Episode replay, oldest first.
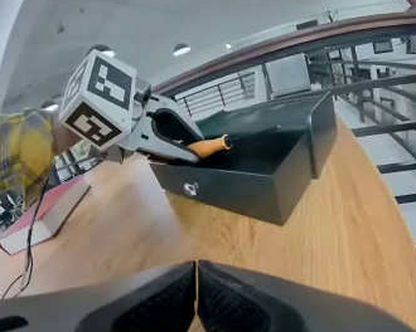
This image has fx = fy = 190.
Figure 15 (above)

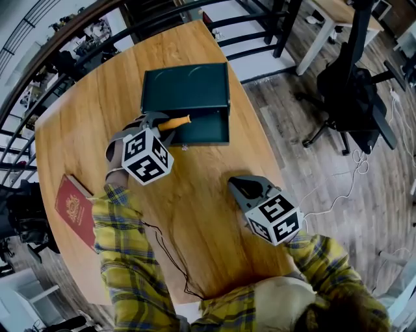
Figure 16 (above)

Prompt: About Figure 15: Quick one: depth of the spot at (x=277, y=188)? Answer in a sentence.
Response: The distance between the camera and the spot at (x=277, y=188) comes out to 15.8 cm.

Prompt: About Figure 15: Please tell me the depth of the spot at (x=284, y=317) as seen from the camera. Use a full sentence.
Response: The z-distance from the camera to the spot at (x=284, y=317) is 5.2 cm.

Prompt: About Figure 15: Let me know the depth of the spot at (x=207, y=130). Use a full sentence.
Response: The spot at (x=207, y=130) appears at a camera distance of 34.6 cm.

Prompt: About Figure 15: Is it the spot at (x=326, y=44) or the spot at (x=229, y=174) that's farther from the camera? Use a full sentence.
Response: Depth comparison of the spot at (x=326, y=44) and the spot at (x=229, y=174): the farther is the spot at (x=326, y=44).

